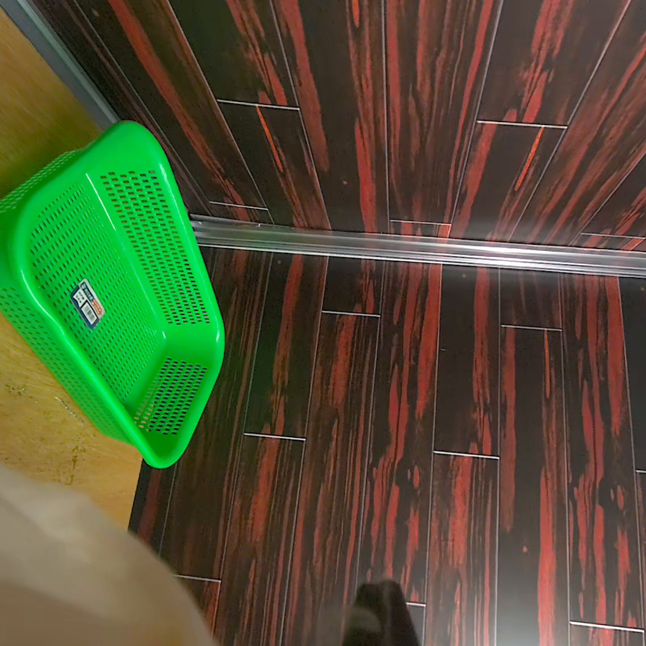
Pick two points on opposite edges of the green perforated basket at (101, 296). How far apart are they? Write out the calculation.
Real size ≈ 23.9 cm
Edges: (45, 362), (198, 249)
Size in pixels = √((198 - 45)² + (362 - 249)²) = 190 px
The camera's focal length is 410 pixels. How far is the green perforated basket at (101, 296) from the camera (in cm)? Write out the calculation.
Distance from the camera = focal length × real size / size in pixels = 410 × 23.9 / 190 = 51.6 cm
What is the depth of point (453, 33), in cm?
40.9
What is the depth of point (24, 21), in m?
0.43
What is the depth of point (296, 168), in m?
0.62
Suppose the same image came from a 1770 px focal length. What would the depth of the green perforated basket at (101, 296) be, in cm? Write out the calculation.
Distance from the camera = focal length × real size / size in pixels = 1770 × 23.9 / 190 = 222.6 cm
